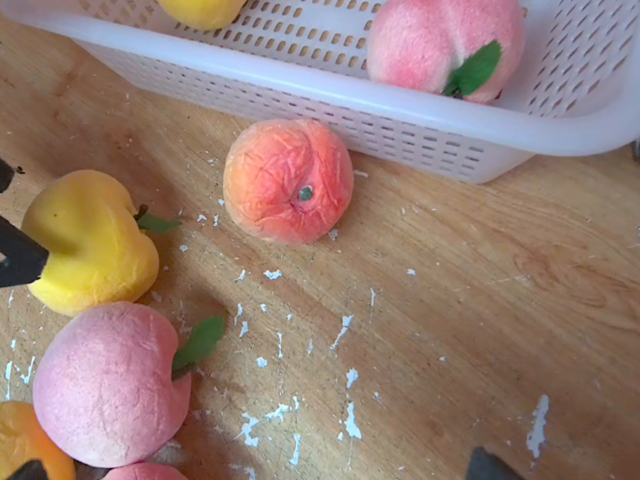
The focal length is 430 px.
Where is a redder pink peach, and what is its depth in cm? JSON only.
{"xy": [454, 11], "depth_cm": 21.4}
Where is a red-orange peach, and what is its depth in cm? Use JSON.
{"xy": [288, 178], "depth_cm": 22.0}
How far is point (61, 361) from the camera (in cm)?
19.7
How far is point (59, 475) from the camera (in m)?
0.210
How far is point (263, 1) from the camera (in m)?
0.347
